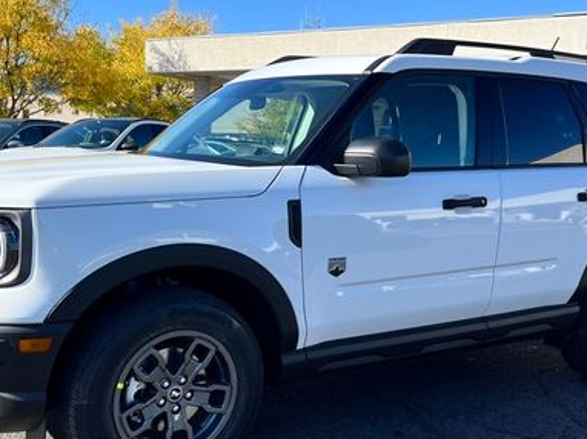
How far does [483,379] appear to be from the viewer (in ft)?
16.4

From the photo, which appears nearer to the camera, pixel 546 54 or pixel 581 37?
pixel 546 54

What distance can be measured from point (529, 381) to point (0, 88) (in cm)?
2351

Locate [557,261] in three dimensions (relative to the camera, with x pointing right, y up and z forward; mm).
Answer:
(1540, -249, 4517)

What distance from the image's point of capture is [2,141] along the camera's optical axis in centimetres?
1347

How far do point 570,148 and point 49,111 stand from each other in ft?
86.3

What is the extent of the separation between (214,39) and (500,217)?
2279 centimetres

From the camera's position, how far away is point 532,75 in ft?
15.0

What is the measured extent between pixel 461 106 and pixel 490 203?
554 mm

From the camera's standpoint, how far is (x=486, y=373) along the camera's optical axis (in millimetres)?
5125

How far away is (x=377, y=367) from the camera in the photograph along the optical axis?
5.07 metres

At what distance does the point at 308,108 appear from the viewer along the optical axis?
12.8ft

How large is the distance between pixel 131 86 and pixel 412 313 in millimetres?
30030

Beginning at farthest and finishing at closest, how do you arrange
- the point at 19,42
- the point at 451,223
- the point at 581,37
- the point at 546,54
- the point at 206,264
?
the point at 19,42
the point at 581,37
the point at 546,54
the point at 451,223
the point at 206,264

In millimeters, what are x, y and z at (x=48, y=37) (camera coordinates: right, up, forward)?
(-7817, 5788, 24741)

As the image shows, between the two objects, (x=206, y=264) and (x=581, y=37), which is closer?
(x=206, y=264)

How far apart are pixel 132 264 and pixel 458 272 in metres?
1.81

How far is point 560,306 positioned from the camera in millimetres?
4627

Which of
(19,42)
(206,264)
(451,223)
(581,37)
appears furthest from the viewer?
(19,42)

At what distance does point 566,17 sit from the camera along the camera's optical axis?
20.7m

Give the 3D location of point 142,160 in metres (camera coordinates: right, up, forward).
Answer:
(-0.75, 0.29, 3.84)

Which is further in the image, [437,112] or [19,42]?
[19,42]

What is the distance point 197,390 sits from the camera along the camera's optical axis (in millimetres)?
3346
